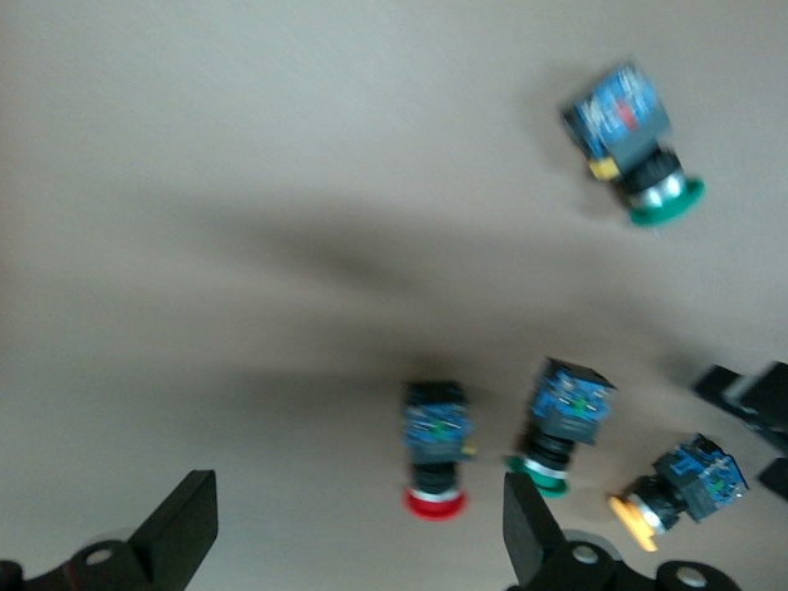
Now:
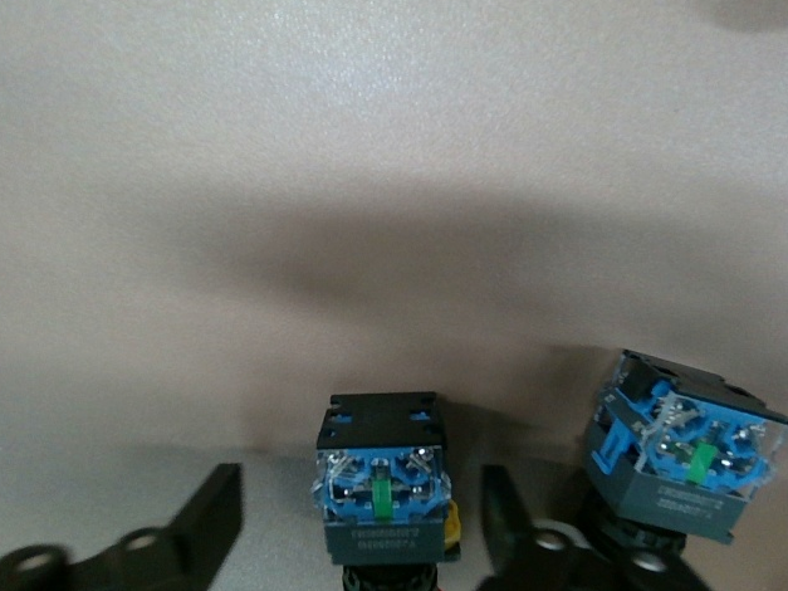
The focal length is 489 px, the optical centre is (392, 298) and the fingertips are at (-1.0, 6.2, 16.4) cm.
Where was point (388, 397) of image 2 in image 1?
[436, 383]
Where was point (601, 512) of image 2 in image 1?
[535, 432]
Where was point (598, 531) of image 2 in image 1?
[534, 442]
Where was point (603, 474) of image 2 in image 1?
[536, 415]
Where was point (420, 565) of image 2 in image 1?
[451, 465]
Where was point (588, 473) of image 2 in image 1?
[529, 414]
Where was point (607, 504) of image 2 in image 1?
[538, 428]
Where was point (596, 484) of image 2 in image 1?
[533, 420]
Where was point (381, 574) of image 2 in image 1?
[433, 469]
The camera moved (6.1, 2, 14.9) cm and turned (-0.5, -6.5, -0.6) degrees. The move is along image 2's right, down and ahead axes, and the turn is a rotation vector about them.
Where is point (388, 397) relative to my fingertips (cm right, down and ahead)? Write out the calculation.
Same point in image 1: (436, 383)
Lens distortion: small
With the camera's turn undone = (436, 383) rotated by (0.5, 6.5, 0.6) degrees = (492, 381)
Disparity in x = 492 - 388 = 104 px
Pixels from centre = 492 - 392 = 100 px
Depth = (focal length · move right - pixels from centre · move ahead) / disparity = (489 · 6.1 - 100 · 14.9) / 104 = (2982.9 - 1490) / 104 = 1492.9 / 104 = 14.4 cm
Right of the camera = (x - centre x) · depth / focal length = (388 - 392) · 14.4 / 489 = -0.1 cm
Down from the camera = (y - centre y) · depth / focal length = (397 - 298) · 14.4 / 489 = 2.9 cm
Offset = (right, down, depth) - fingertips = (-0.1, 2.9, 14.4) - (-1.0, 6.2, 16.4) = (0.9, -3.3, -2.0) cm
Between the fingers? no
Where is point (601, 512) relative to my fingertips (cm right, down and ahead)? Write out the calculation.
Same point in image 1: (535, 432)
Lens distortion: small
With the camera's turn undone = (535, 432) rotated by (0.5, 6.5, 0.6) degrees = (596, 435)
Disparity in y = 435 - 512 = -77 px
Pixels from centre = 435 - 298 = 137 px
Depth = (focal length · move down - pixels from centre · move ahead) / disparity = (489 · 2 - 137 · 14.9) / (-77) = (978 - 2041.3) / (-77) = -1063.3 / (-77) = 13.8 cm
Right of the camera = (x - centre x) · depth / focal length = (601 - 392) · 13.8 / 489 = 5.9 cm
Down from the camera = (y - centre y) · depth / focal length = (512 - 298) · 13.8 / 489 = 6.0 cm
Offset = (right, down, depth) - fingertips = (5.9, 6.0, 13.8) - (-1.0, 6.2, 16.4) = (6.9, -0.2, -2.6) cm
Between the fingers? no
